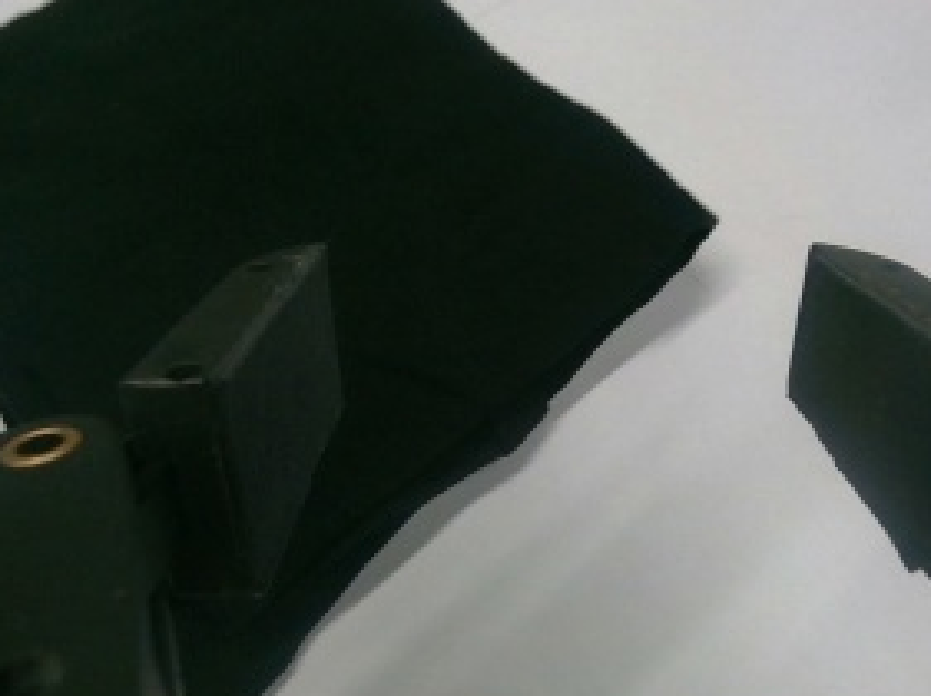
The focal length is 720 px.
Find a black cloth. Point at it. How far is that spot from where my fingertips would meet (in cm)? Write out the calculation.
Where the fingertips would meet: at (562, 310), depth ≈ 10.8 cm
Black cloth: at (243, 104), depth ≈ 19.6 cm
Ahead = object depth - fingertip depth = 19.6 - 10.8 = 8.8 cm
Right of the fingertips ≈ -8.3 cm
Down from the fingertips ≈ -6.1 cm
Total distance = sqrt(ahead^2 + right^2 + down^2) = sqrt(8.8^2 + (-8.3)^2 + (-6.1)^2) = 13.5 cm
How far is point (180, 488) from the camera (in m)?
0.07
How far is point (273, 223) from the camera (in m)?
0.18
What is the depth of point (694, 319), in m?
0.20
